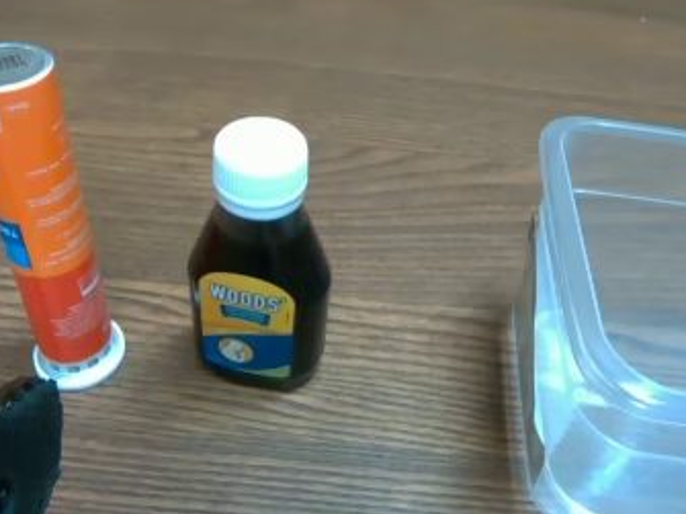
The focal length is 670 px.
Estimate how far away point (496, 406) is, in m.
0.274
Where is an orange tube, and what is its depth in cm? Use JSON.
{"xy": [25, 211], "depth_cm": 19.8}
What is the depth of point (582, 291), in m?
0.188
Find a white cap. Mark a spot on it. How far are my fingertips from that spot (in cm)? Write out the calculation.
Where the fingertips would meet: at (369, 417), depth: about 9.5 cm
White cap: at (261, 168), depth: about 20.2 cm
Forward = object depth - fingertip depth = 20.2 - 9.5 = 10.7 cm
Right of the fingertips: about -3.4 cm
Down from the fingertips: about -3.8 cm
Total distance = sqrt(forward^2 + right^2 + down^2) = sqrt(10.7^2 + (-3.4)^2 + (-3.8)^2) = 11.9 cm
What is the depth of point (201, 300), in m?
0.238
